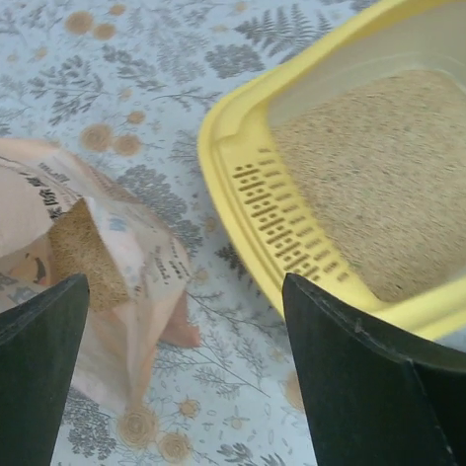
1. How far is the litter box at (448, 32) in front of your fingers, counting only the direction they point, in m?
0.345
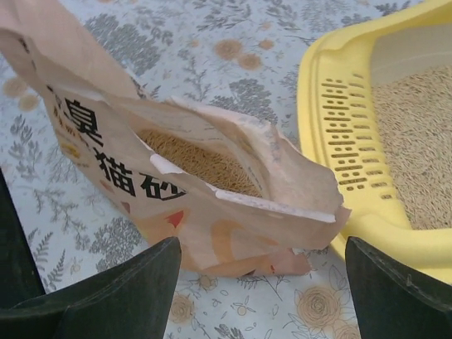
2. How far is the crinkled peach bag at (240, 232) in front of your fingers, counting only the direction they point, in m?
0.033
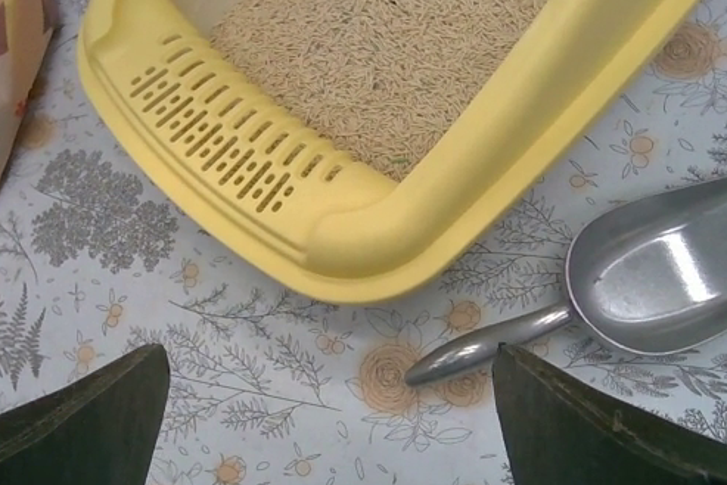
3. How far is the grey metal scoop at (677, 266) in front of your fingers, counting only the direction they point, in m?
0.136
